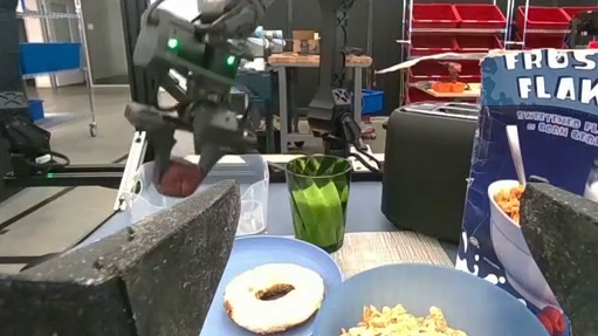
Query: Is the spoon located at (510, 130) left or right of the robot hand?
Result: right
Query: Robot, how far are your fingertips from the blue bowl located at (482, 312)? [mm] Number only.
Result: 284
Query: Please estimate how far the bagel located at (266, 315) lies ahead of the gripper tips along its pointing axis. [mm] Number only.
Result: 162
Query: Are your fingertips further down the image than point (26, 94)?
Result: yes
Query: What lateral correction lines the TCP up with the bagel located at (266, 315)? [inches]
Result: left 3.0
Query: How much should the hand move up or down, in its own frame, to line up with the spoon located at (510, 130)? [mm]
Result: down 62
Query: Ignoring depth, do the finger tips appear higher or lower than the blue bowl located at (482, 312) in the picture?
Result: higher
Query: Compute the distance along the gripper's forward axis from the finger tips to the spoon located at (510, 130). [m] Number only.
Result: 0.214
